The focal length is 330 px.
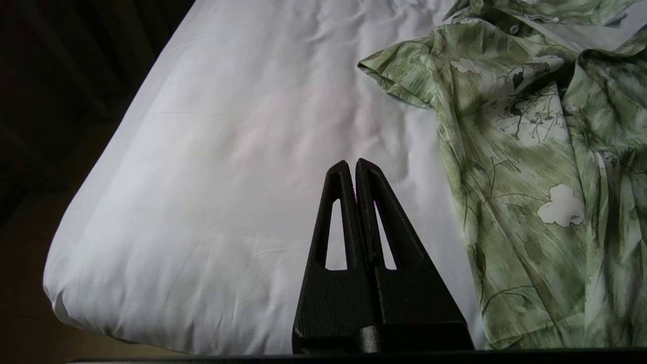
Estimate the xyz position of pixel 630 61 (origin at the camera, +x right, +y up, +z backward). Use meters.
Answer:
(0.449, 0.182, -0.472)

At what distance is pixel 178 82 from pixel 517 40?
0.463m

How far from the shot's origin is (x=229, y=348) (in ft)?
0.804

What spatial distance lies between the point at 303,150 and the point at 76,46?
1054 millimetres

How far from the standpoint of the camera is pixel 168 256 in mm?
263

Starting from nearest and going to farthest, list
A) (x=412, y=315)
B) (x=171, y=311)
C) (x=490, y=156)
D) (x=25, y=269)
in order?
(x=412, y=315) < (x=171, y=311) < (x=490, y=156) < (x=25, y=269)

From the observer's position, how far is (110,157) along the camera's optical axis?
1.024ft

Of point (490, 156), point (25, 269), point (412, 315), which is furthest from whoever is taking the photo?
point (25, 269)

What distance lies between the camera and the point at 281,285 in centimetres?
25.9

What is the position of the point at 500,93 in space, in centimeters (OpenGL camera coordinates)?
(21.9, 11.4, -39.5)

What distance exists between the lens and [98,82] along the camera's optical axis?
44.37 inches

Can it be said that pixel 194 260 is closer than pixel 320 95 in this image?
Yes

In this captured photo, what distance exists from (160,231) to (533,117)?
1.402ft

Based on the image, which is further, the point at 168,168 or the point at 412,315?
the point at 168,168

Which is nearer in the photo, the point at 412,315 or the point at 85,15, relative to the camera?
the point at 412,315

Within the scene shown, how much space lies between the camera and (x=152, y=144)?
325 mm

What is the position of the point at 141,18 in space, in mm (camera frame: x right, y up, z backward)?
(-601, 570, -1110)

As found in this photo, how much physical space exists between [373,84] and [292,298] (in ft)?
0.989

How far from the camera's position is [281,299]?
253 mm

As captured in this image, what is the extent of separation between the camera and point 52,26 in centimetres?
90.7

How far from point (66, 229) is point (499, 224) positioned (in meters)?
0.383

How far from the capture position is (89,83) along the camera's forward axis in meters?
1.019

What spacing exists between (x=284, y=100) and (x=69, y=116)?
935mm
